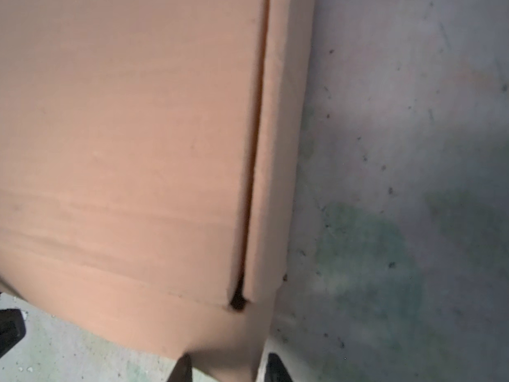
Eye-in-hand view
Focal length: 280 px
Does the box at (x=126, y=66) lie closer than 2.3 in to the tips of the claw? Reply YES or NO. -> NO
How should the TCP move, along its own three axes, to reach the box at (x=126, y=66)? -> 1.2 in left, 3.4 in up, 1.4 in forward
